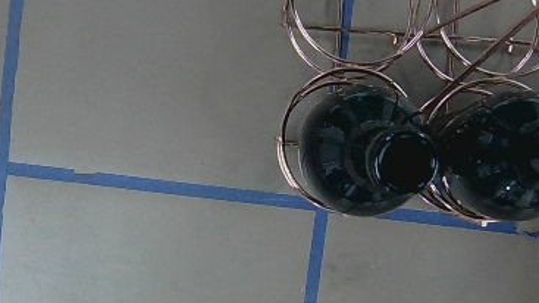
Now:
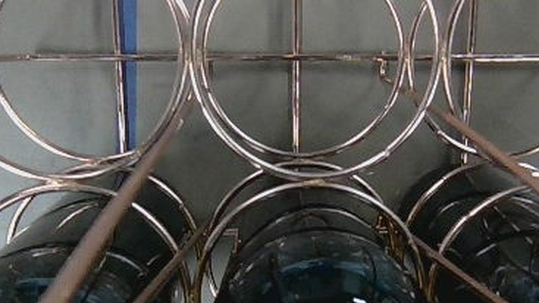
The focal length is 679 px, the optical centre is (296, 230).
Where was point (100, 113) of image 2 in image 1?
[322, 66]
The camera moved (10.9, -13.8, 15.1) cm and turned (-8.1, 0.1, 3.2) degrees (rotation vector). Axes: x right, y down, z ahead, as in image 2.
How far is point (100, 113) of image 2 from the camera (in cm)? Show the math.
Same point in image 1: (322, 66)
Lens distortion: small
Without the rotation = (322, 66) rotated by (8.1, -0.1, -3.2) degrees = (310, -41)
Shift in x = 310 - 100 = 210 px
Pixels from centre = 310 - 296 = 14 px
Depth = (focal length · move right - pixels from centre · move ahead) / shift = (679 · 10.9 - 14 · 15.1) / 210 = (7401.1 - 211.4) / 210 = 7189.7 / 210 = 34.2 cm
